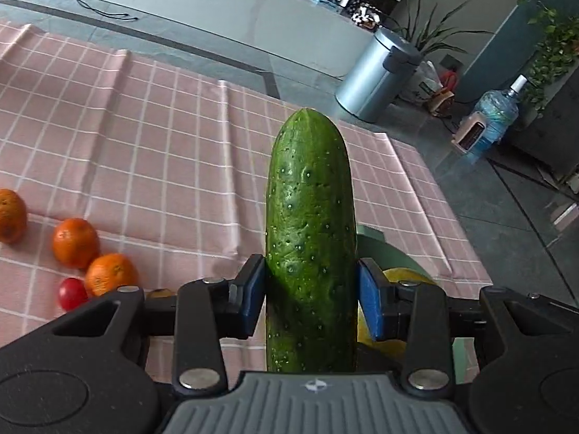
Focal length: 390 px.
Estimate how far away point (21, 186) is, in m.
0.297
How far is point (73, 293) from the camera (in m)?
0.248
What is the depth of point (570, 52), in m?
2.236
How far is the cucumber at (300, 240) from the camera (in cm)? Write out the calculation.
Physical size ≈ 3.3 cm
Opposite edges: (265, 241), (356, 240)
Size in pixels = √((356 − 265)² + (241 − 240)²) = 91 px
Depth = focal length × physical size / size in pixels = 390 × 3.3 / 91 = 14.1 cm
